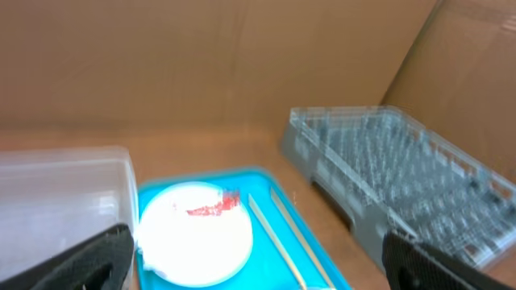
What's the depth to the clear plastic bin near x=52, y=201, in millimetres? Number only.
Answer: 417
